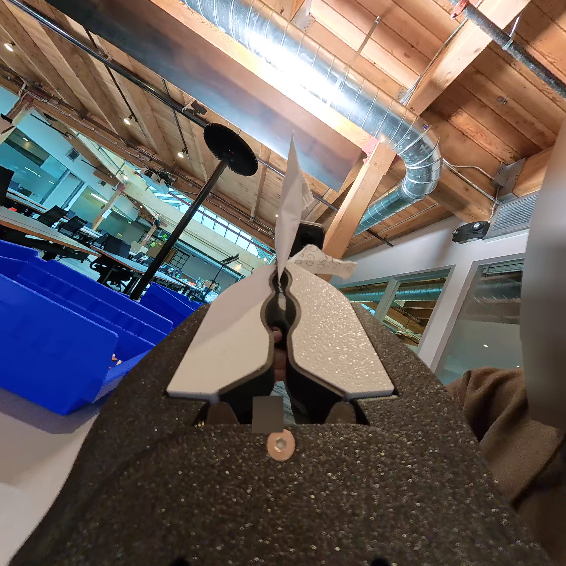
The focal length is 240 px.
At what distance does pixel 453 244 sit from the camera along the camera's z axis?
257.7 centimetres

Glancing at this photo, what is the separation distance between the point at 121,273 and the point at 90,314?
438.9 centimetres

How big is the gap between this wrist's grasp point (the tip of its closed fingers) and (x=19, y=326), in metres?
0.300

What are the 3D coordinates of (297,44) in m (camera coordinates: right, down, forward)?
(0.093, -1.583, 1.573)

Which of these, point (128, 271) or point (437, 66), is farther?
point (128, 271)

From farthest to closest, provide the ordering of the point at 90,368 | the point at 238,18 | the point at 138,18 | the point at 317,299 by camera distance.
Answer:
the point at 138,18, the point at 238,18, the point at 90,368, the point at 317,299

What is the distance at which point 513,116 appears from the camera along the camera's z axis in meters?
1.969

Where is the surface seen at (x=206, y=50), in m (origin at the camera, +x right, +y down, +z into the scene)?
(-0.706, -2.148, 2.192)

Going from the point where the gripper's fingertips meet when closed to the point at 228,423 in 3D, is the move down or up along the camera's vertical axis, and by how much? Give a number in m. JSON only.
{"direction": "down", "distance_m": 0.043}

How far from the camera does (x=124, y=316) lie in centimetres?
44.7

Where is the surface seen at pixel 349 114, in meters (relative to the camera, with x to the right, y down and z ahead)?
(0.490, -1.235, 1.744)

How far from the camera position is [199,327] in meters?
0.084

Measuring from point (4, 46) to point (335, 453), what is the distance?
844.5 centimetres

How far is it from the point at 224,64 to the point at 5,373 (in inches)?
114.69

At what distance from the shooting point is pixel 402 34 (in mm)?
1863

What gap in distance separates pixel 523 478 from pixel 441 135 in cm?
283.7

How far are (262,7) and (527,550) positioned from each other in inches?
93.42

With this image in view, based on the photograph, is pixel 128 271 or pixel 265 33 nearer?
pixel 265 33

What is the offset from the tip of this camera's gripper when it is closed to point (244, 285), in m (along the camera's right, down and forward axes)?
(-0.016, 0.010, -0.038)

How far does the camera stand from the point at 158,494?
43mm

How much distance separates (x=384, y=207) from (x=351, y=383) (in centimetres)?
277.3

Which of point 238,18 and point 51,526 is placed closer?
point 51,526

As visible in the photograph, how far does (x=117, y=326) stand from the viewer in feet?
1.448

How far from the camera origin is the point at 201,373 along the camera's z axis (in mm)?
69

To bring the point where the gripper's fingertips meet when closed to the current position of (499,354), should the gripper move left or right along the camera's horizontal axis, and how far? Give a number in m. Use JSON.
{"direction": "right", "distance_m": 1.548}

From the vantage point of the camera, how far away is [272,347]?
0.077 meters

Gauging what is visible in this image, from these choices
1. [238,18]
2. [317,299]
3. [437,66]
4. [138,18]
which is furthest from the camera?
[138,18]
